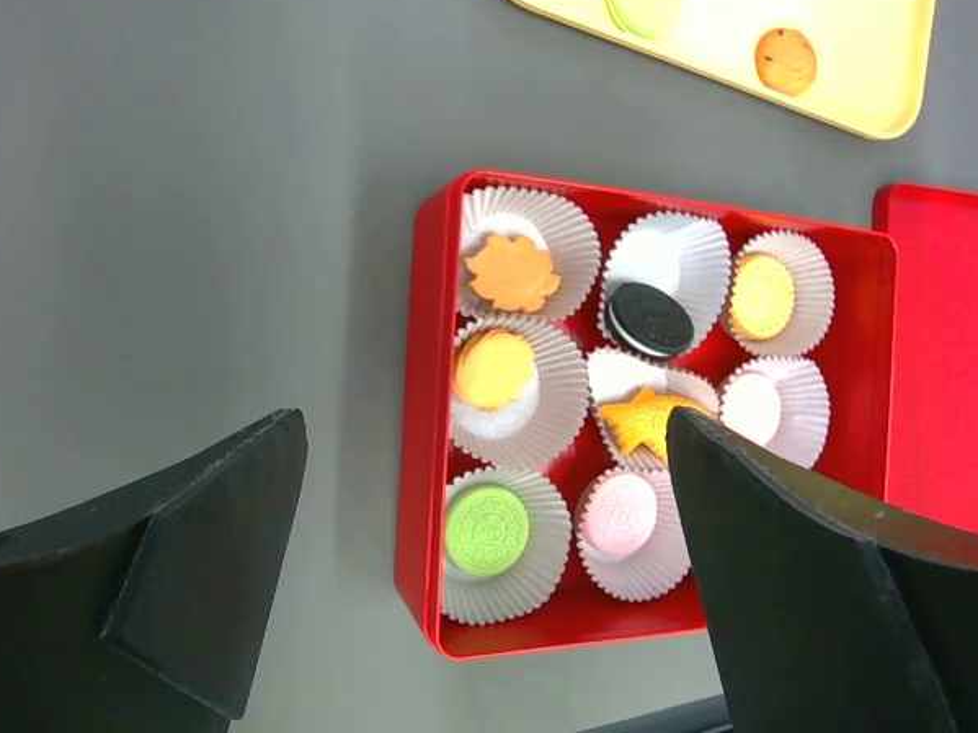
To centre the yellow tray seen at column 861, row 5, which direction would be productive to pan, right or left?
right

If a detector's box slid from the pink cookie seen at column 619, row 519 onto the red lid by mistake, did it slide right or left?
right

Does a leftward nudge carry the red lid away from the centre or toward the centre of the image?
toward the centre

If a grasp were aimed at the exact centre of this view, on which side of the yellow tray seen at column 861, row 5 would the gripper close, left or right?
left

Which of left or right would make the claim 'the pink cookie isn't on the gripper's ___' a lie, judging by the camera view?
right

